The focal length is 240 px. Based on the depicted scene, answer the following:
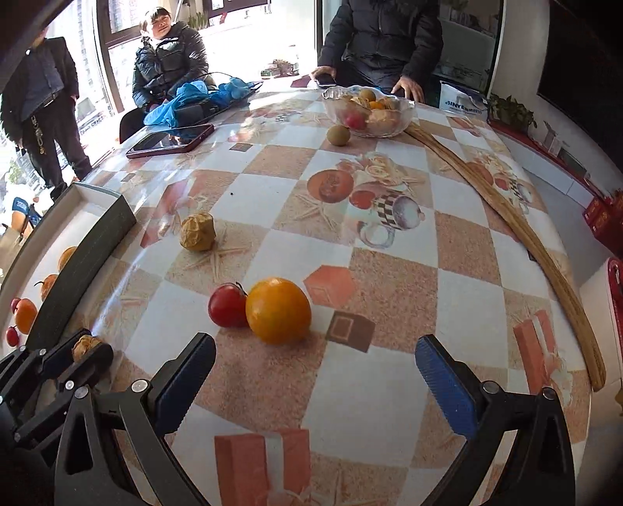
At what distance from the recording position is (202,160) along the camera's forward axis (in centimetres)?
24.6

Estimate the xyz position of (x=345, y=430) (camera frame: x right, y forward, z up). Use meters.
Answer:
(0.016, 0.101, -0.084)

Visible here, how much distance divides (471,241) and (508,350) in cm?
9.5

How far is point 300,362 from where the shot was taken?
0.123 metres

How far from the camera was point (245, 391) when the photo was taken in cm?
11.3

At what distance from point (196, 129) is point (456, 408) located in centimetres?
42.3

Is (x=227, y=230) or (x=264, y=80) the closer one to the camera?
(x=227, y=230)

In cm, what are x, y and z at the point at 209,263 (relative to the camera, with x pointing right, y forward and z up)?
(-7.5, 16.1, 0.2)

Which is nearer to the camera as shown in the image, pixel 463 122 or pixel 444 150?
pixel 444 150

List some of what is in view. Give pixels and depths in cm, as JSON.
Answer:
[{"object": "yellow-orange fruit", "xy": [278, 309], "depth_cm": 11.3}, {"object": "long wooden stick", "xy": [506, 217], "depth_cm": 17.9}, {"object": "red tomato", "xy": [228, 306], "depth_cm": 12.5}, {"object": "brown fruit", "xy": [337, 135], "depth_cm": 24.2}]

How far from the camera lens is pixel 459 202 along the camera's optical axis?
0.199 meters

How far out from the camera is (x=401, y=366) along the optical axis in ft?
0.393

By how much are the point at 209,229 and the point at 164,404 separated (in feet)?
0.408

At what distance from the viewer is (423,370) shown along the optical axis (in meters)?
0.099

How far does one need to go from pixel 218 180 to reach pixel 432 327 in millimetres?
228

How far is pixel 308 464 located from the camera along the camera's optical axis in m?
0.091

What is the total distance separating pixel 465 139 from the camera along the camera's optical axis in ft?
0.959
